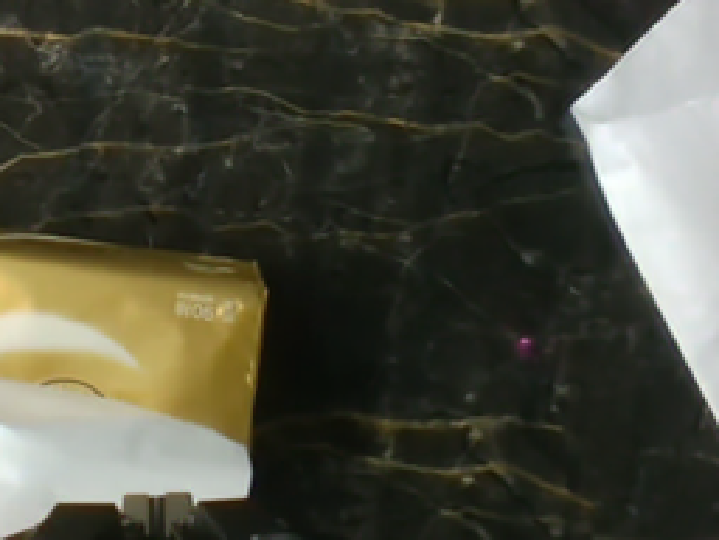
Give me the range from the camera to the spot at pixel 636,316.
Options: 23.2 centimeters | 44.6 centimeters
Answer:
44.6 centimeters
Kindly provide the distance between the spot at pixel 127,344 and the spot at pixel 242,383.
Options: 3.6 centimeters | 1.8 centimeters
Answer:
3.6 centimeters
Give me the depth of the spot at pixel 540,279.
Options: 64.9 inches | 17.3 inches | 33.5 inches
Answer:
17.3 inches
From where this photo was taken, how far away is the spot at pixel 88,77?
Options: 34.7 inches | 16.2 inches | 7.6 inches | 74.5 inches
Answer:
16.2 inches
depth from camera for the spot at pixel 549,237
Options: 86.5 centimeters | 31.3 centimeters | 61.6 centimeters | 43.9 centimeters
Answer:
43.9 centimeters
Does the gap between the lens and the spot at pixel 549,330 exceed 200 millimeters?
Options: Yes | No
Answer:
Yes
